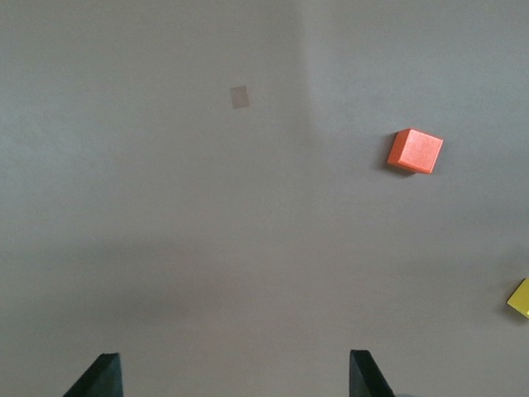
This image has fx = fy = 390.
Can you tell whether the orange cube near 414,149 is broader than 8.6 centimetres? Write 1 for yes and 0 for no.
0
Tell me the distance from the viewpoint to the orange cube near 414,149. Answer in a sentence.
The z-distance from the camera to the orange cube near 414,149 is 51.7 centimetres.
